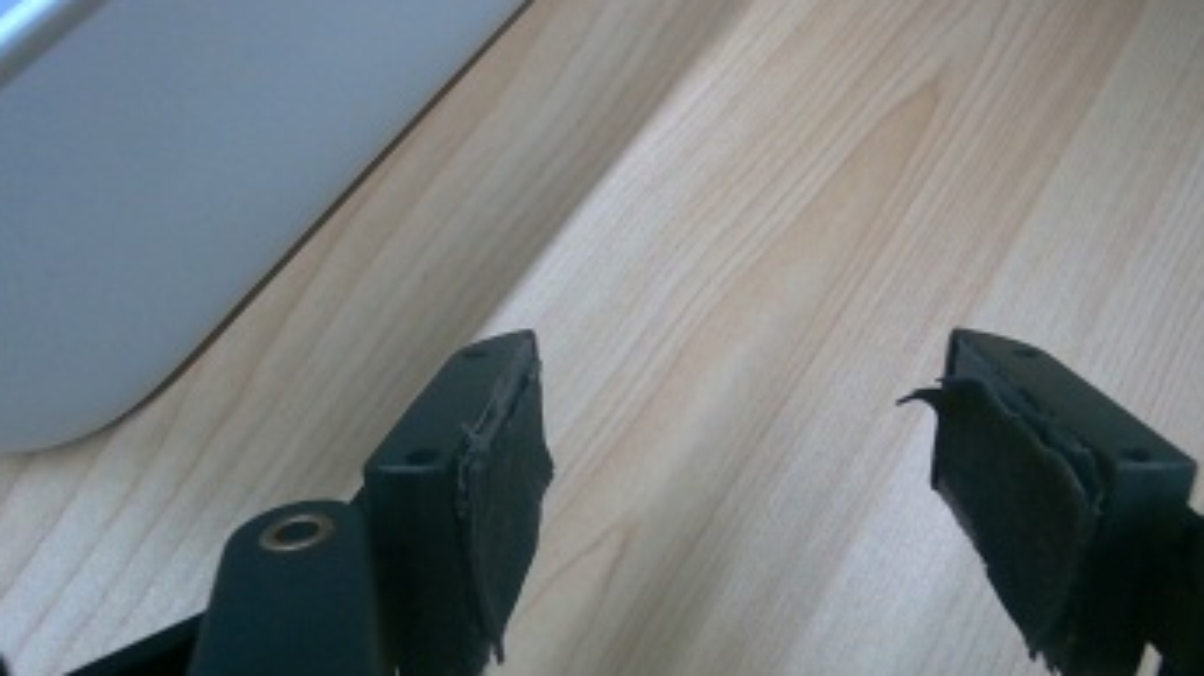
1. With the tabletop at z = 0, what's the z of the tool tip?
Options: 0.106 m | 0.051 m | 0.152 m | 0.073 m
0.051 m
